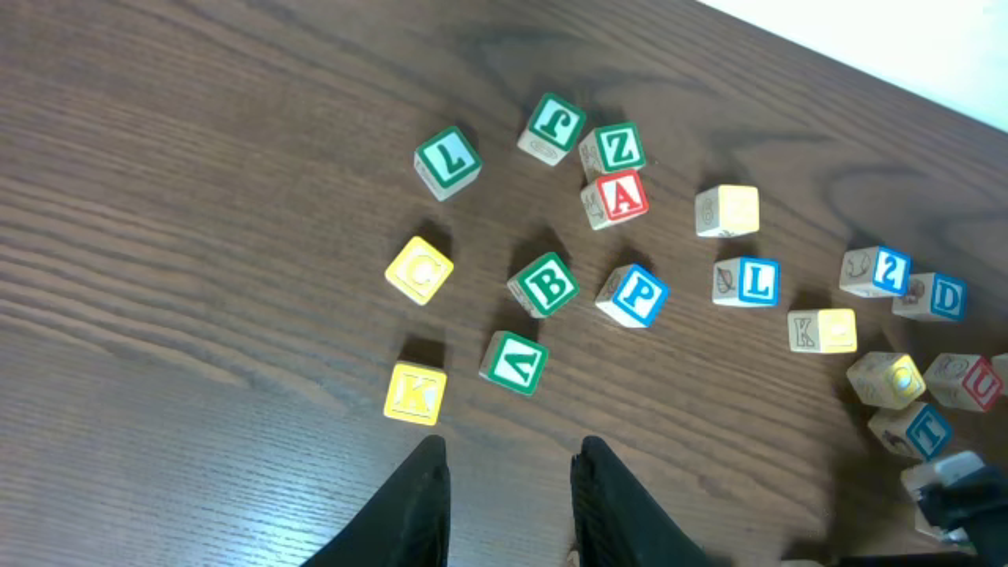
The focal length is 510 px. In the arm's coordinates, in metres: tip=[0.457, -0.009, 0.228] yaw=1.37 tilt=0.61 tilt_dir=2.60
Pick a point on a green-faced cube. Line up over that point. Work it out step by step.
Green-faced cube: at (446, 158)
Spot straight below the gripper: (426, 381)
Gap right in the picture ≈ 0.007 m
Gap up in the picture ≈ 0.130 m
Picture right, in the arm's axes = (cos(yaw), sin(yaw)) = (cos(1.37), sin(1.37)) = (0.199, 0.980)
Picture up, in the arm's axes = (-sin(yaw), cos(yaw)) = (-0.980, 0.199)
Move = gap right * picture right + gap up * picture up = 0.007 * (0.199, 0.980) + 0.130 * (-0.980, 0.199) = (-0.126, 0.033) m
Goal = tip + move = (0.457, -0.009) + (-0.126, 0.033) = (0.331, 0.024) m
Length of the move = sqrt((-0.126)^2 + 0.033^2) = 0.130 m
Lined up to begin with (within 0.02 m)? 0.130 >= 0.02, so no
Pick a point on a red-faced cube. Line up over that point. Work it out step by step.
Red-faced cube: at (615, 197)
Spot straight below the gripper: (426, 381)
Gap right in the picture ≈ 0.115 m
Gap up in the picture ≈ 0.114 m
Picture right, in the arm's axes = (cos(yaw), sin(yaw)) = (cos(1.37), sin(1.37)) = (0.199, 0.980)
Picture up, in the arm's axes = (-sin(yaw), cos(yaw)) = (-0.980, 0.199)
Move = gap right * picture right + gap up * picture up = 0.115 * (0.199, 0.980) + 0.114 * (-0.980, 0.199) = (-0.089, 0.135) m
Goal = tip + move = (0.457, -0.009) + (-0.089, 0.135) = (0.368, 0.126) m
Length of the move = sqrt((-0.089)^2 + 0.135^2) = 0.162 m
Lined up to begin with (within 0.02 m)? 0.162 >= 0.02, so no
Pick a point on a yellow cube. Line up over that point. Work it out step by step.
Yellow cube: at (418, 270)
Spot straight below the gripper: (426, 381)
Gap right in the picture ≈ -0.007 m
Gap up in the picture ≈ 0.063 m
Picture right, in the arm's axes = (cos(yaw), sin(yaw)) = (cos(1.37), sin(1.37)) = (0.199, 0.980)
Picture up, in the arm's axes = (-sin(yaw), cos(yaw)) = (-0.980, 0.199)
Move = gap right * picture right + gap up * picture up = -0.007 * (0.199, 0.980) + 0.063 * (-0.980, 0.199) = (-0.063, 0.006) m
Goal = tip + move = (0.457, -0.009) + (-0.063, 0.006) = (0.394, -0.003) m
Length of the move = sqrt((-0.063)^2 + 0.006^2) = 0.063 m
Lined up to begin with (within 0.02 m)? 0.063 >= 0.02, so no
